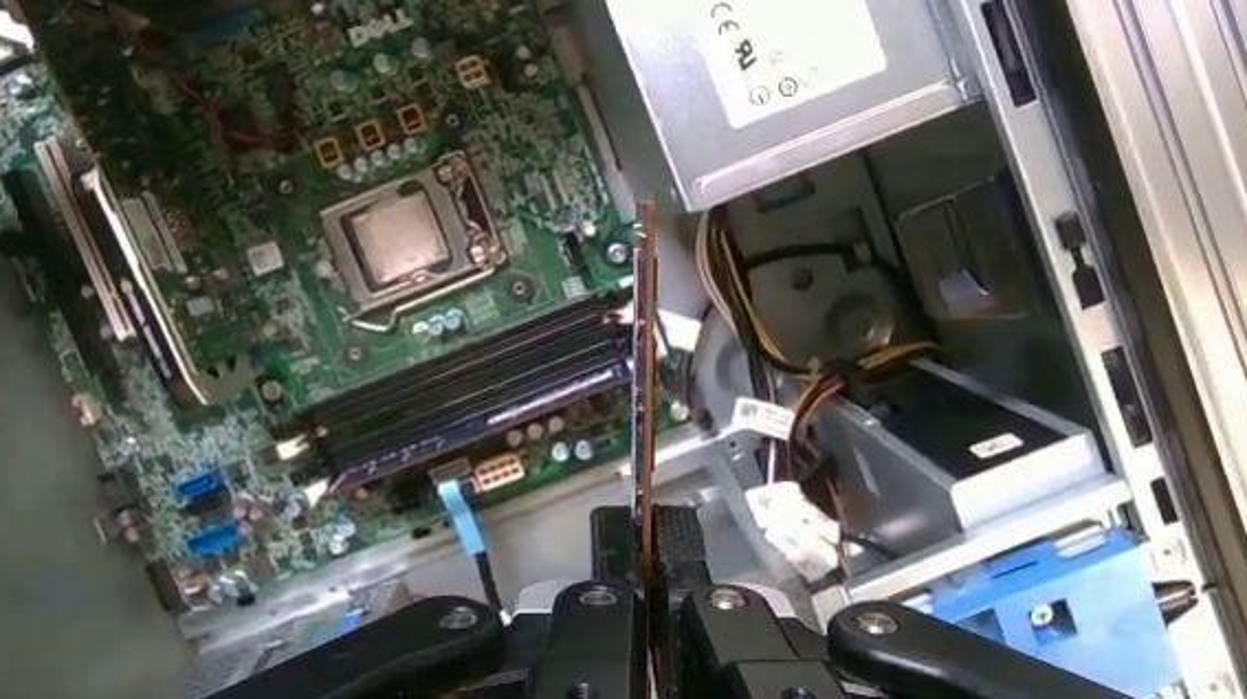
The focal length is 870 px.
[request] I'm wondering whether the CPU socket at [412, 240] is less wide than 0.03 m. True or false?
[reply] False.
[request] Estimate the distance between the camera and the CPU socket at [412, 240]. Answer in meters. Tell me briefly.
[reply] That's 0.360 m.
